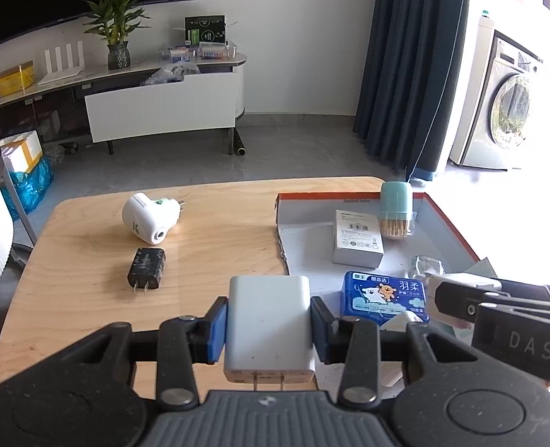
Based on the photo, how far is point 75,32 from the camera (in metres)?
1.075

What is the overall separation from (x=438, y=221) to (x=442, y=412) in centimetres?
40.7

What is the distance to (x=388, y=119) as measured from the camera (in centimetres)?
135.0

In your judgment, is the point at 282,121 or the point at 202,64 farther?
the point at 282,121

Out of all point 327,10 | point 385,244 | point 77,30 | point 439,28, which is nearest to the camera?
point 385,244

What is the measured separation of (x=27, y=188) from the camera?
94.6 centimetres

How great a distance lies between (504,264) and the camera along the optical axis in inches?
37.83

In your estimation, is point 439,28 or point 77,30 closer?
point 439,28

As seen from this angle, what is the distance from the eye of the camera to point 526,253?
3.371ft

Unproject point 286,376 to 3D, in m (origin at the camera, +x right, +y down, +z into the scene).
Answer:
(0.005, 0.064, 0.118)

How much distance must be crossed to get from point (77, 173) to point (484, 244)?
1837 millimetres

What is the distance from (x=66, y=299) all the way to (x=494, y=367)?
384 mm

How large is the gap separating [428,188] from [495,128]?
69.1cm

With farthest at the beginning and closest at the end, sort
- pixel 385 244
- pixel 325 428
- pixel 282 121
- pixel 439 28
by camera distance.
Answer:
pixel 282 121 > pixel 439 28 > pixel 385 244 > pixel 325 428

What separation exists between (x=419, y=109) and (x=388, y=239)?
3.443 feet

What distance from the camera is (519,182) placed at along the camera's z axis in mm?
1582

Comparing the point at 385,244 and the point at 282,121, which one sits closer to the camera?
the point at 385,244

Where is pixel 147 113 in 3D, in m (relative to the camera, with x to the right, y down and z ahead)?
(-0.497, -0.435, 1.085)

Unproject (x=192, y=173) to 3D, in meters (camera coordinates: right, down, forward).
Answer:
(-0.351, -0.217, 1.283)

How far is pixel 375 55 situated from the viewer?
4.443 feet

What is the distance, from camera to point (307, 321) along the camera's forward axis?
0.430ft

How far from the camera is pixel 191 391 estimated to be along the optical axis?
0.061 m

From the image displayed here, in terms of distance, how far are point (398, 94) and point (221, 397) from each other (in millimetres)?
1464
